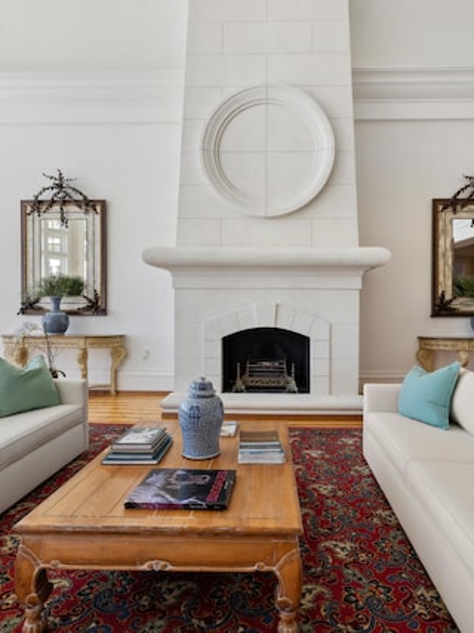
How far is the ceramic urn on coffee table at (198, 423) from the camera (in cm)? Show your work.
Edges: (200, 377), (199, 460)
True size ≈ 40.7 cm
Size in the image = sqrt((200 - 199)^2 + (460 - 377)^2) = 83 px
Focal length ≈ 450 px
Depth = focal length * true size / size in the image = 450 * 40.7 / 83 = 220.7 cm
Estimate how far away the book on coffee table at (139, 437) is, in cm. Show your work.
Edges: (115, 440), (167, 438)
True size ≈ 26.4 cm
Size in the image = sqrt((167 - 115)^2 + (440 - 438)^2) = 52 px
Depth = focal length * true size / size in the image = 450 * 26.4 / 52 = 228.5 cm
